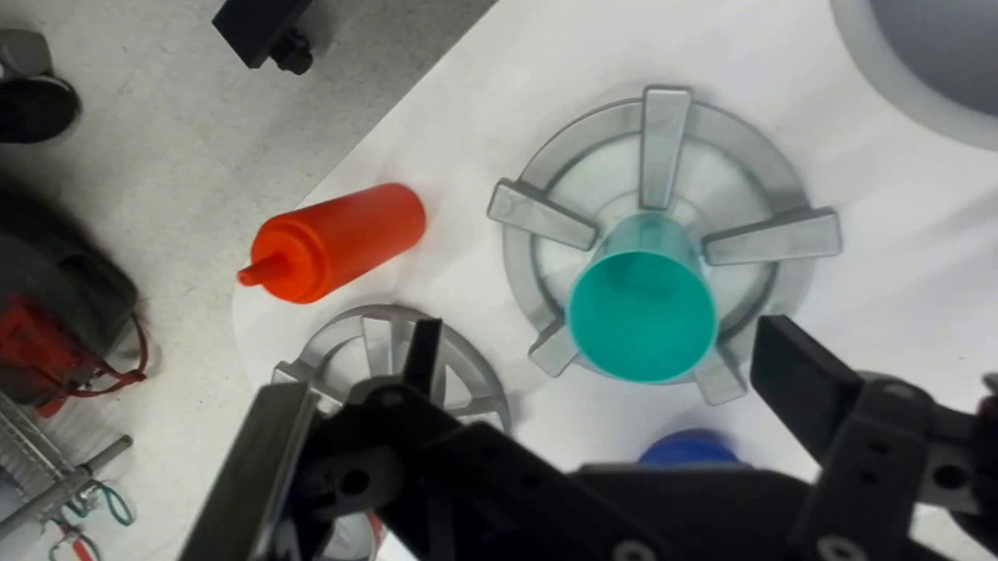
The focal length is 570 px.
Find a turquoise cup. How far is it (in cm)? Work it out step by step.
Location: (642, 314)
Endpoints: (569, 331), (702, 276)
Span in the image = √((702 - 569)² + (331 - 276)²) = 144 px
Real span ≈ 5.0 cm
Distance = focal length × real span / span in the image = 570 × 5.0 / 144 = 19.8 cm
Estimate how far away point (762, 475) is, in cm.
9.5
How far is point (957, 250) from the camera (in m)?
0.240
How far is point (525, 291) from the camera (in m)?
0.290
